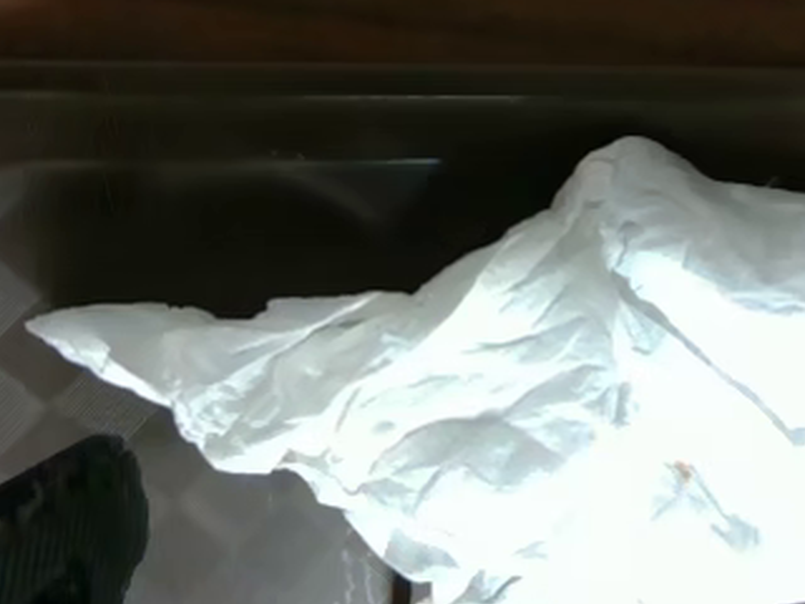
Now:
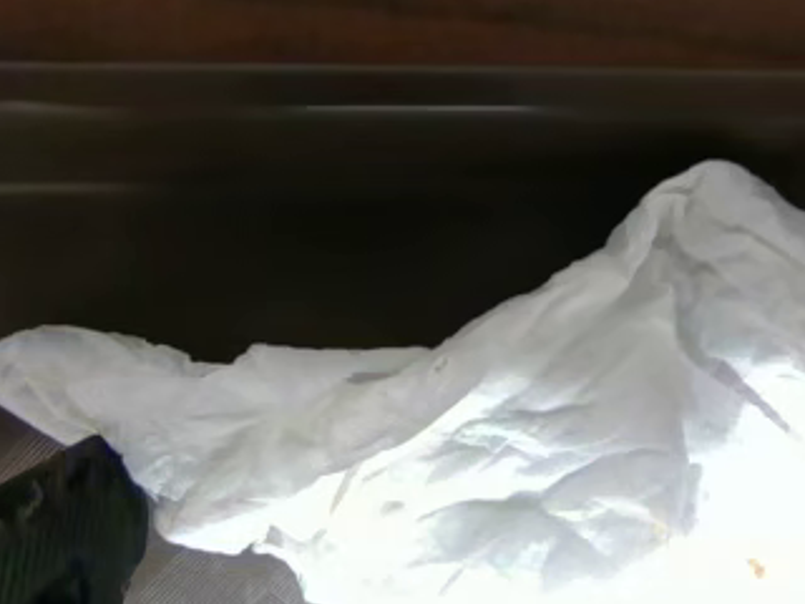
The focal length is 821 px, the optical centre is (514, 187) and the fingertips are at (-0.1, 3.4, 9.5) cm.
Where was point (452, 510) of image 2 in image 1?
[432, 427]
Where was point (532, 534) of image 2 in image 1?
[496, 441]
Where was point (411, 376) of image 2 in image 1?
[396, 319]
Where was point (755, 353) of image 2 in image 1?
[675, 293]
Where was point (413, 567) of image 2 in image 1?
[402, 471]
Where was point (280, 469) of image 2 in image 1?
[298, 401]
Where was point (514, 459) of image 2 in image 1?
[481, 383]
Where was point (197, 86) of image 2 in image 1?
[234, 82]
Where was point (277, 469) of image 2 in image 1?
[296, 401]
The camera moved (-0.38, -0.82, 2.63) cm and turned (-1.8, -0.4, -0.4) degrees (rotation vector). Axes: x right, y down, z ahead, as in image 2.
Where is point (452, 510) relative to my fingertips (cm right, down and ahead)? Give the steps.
Same point in image 1: (432, 427)
Lens distortion: small
Without the rotation = (432, 427) rotated by (1.8, 0.4, 0.4) degrees = (437, 399)
Parallax in y = 399 - 510 = -111 px
Pixels from centre = 399 - 187 = 212 px
Depth = (focal length * move down - pixels from centre * move ahead) / parallax = (821 * (-0.82) - 212 * 2.63) / (-111) = (-673.22 - 557.56) / (-111) = -1230.78 / (-111) = 11.1 cm
Right of the camera = (x - centre x) * depth / focal length = (452 - 514) * 11.1 / 821 = -0.8 cm
Down from the camera = (y - centre y) * depth / focal length = (510 - 187) * 11.1 / 821 = 4.4 cm
From the fingertips = (right, down, depth) - fingertips = (-0.8, 4.4, 11.1) - (-0.1, 3.4, 9.5) = (-0.7, 1.0, 1.6) cm
Between the fingers? maybe
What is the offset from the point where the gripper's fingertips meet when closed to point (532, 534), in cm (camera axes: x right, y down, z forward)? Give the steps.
Same point in image 1: (496, 441)
Lens distortion: small
Without the rotation = (496, 441) rotated by (1.8, 0.4, 0.4) degrees = (500, 413)
Parallax in y = 413 - 534 = -121 px
Pixels from centre = 413 - 187 = 226 px
Depth = (focal length * move down - pixels from centre * move ahead) / parallax = (821 * (-0.82) - 226 * 2.63) / (-121) = (-673.22 - 594.38) / (-121) = -1267.6 / (-121) = 10.5 cm
Right of the camera = (x - centre x) * depth / focal length = (532 - 514) * 10.5 / 821 = 0.2 cm
Down from the camera = (y - centre y) * depth / focal length = (534 - 187) * 10.5 / 821 = 4.4 cm
From the fingertips = (right, down, depth) - fingertips = (0.2, 4.4, 10.5) - (-0.1, 3.4, 9.5) = (0.3, 1.0, 1.0) cm
Between the fingers? maybe
